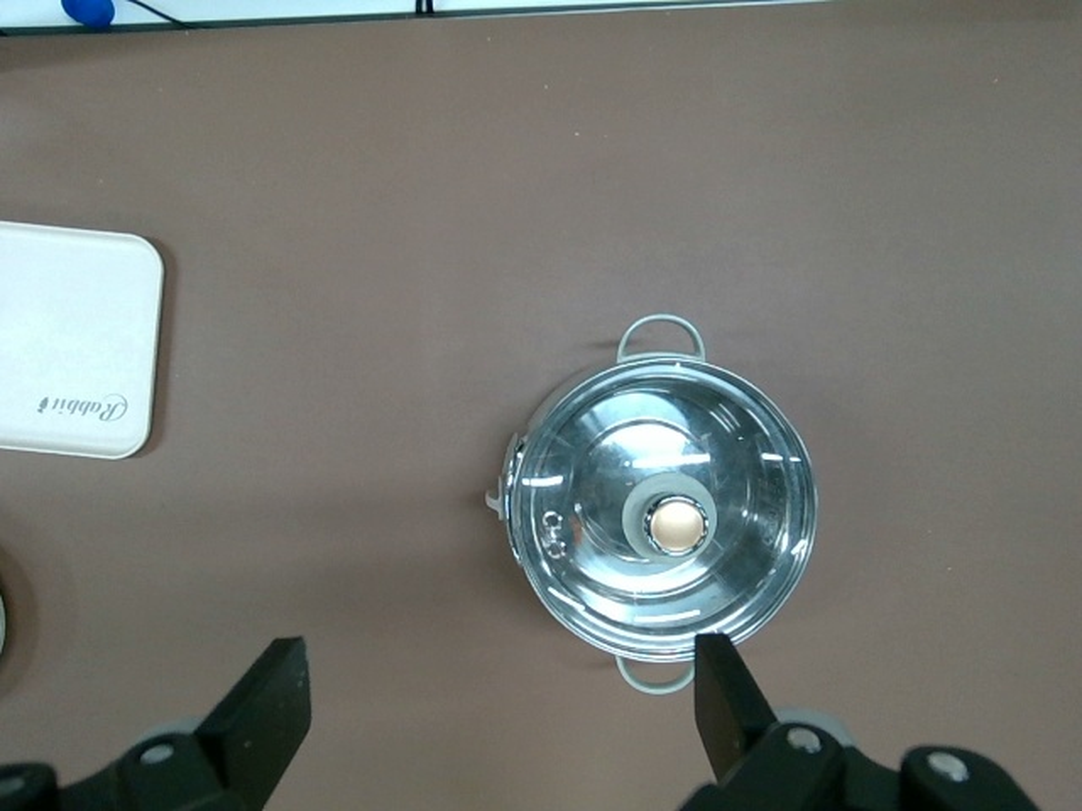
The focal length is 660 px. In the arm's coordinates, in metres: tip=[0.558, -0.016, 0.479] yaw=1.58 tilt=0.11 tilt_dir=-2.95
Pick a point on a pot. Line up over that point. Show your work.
Pot: pixel (655, 494)
Where the gripper would land: (537, 476)
Gap right in the image ~ 0.087 m
Gap up in the image ~ -0.008 m
Image right, in the arm's axes = (cos(yaw), sin(yaw)) = (cos(1.58), sin(1.58)) = (-0.009, 1.000)
Image up, in the arm's axes = (-sin(yaw), cos(yaw)) = (-1.000, -0.009)
Move = gap right * image right + gap up * image up = 0.087 * (-0.009, 1.000) + (-0.008) * (-1.000, -0.009) = (0.007, 0.087) m
New position = tip + move = (0.558, -0.016) + (0.007, 0.087) = (0.565, 0.071) m
Length of the move = sqrt(0.007**2 + 0.087**2) = 0.087 m
Lined up before the move (within 0.02 m)? 0.087 >= 0.02, so no
